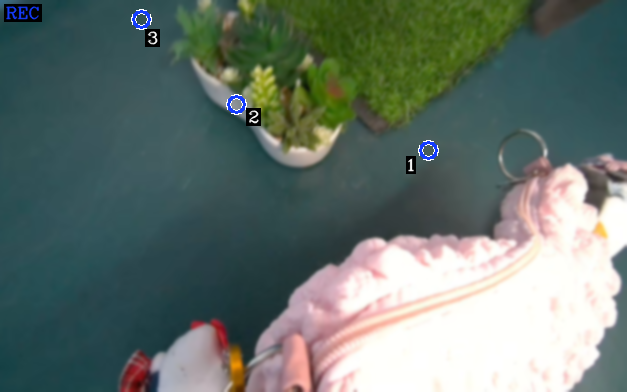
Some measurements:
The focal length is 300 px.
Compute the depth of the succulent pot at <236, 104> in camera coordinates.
279 millimeters
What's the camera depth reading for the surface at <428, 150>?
312 millimeters
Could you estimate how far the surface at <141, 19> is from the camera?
326 millimeters
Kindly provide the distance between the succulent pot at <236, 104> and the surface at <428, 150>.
195 millimeters
